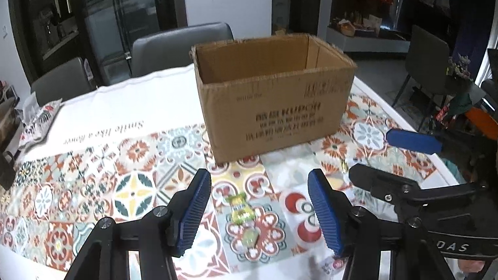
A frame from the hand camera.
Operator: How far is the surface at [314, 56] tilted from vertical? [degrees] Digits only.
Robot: 1
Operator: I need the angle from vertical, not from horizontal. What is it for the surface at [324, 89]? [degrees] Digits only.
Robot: 2
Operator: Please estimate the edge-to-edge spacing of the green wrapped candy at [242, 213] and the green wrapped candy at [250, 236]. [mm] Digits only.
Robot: 10
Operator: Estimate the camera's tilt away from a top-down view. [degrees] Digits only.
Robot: 43
